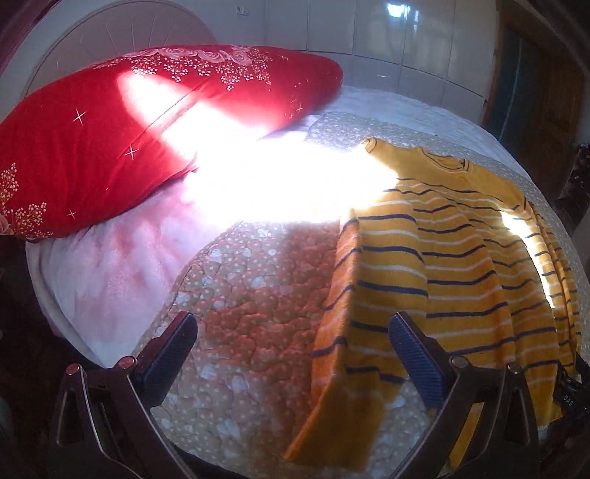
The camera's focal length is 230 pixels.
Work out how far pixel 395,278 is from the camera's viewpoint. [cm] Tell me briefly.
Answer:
Pixel 395,278 has a depth from the camera of 19.3 cm.
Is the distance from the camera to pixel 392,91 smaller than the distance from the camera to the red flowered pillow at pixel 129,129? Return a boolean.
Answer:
False
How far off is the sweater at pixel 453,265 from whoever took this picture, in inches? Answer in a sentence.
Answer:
The sweater at pixel 453,265 has a depth from the camera of 8.6 in.
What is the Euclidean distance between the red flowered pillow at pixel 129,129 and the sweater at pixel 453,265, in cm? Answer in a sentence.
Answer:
The real-world distance between the red flowered pillow at pixel 129,129 and the sweater at pixel 453,265 is approximately 43.7 cm.
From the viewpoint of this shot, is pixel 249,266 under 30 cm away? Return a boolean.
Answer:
True
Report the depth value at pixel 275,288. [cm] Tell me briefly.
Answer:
Pixel 275,288 appears at a camera distance of 20.5 cm.
